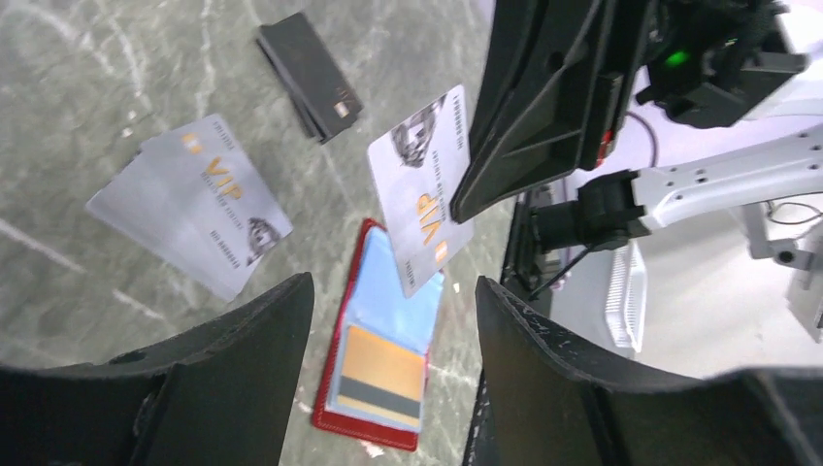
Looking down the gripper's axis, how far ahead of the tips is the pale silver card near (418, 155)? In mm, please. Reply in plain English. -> For the fingertips to be even with the pale silver card near (418, 155), the arm must advance 46 mm.
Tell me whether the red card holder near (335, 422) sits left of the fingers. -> yes
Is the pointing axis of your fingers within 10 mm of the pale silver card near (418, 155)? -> no
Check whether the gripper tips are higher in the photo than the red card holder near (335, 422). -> Yes.
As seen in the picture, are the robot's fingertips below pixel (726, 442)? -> No.
